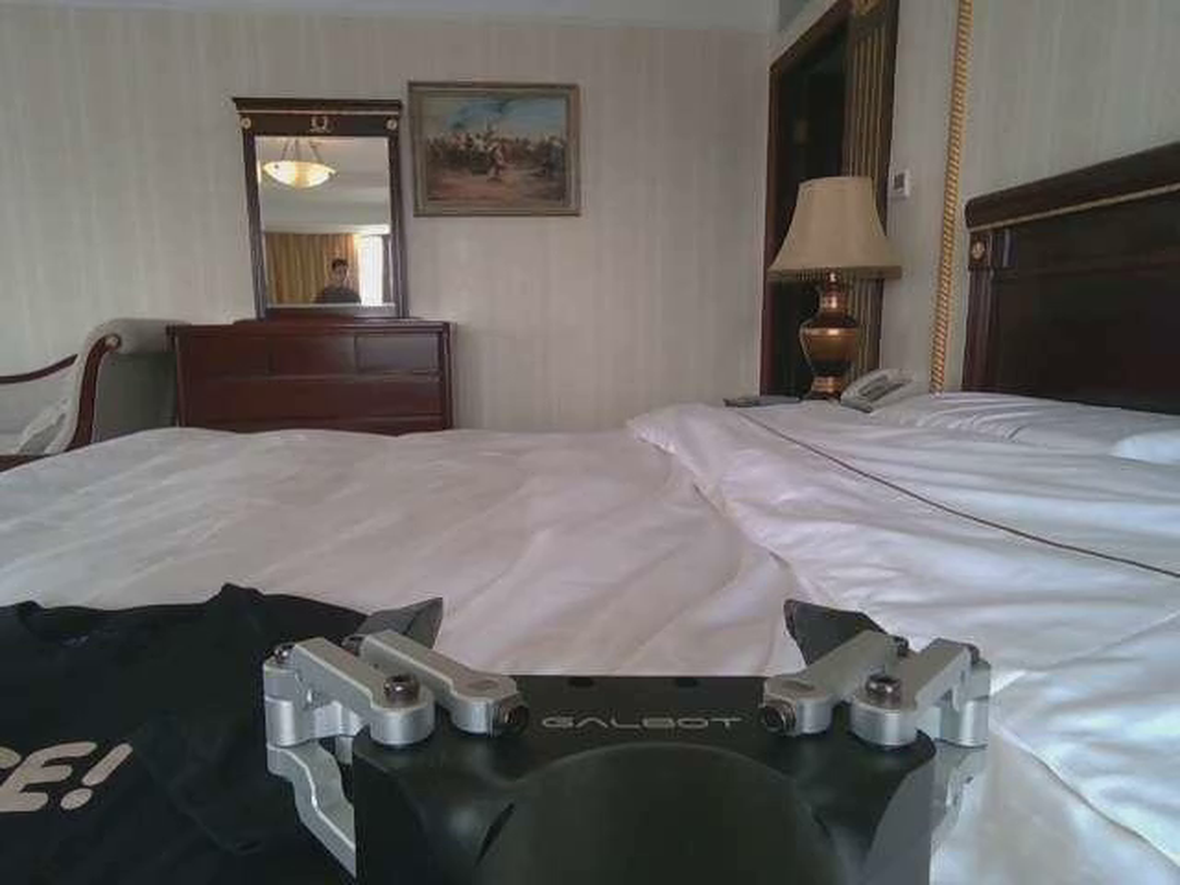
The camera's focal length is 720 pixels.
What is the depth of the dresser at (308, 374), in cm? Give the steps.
Physical span ≈ 113.0 cm
Endpoints: (178, 371), (449, 378)
Span in the image = √((449 − 178)² + (378 − 371)²) = 271 px
Distance = focal length × physical span ÷ span in the image = 720 × 113.0 ÷ 271 = 300.2 cm
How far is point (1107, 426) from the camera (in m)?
1.259
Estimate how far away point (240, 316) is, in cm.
345.1
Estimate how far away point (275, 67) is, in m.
3.290
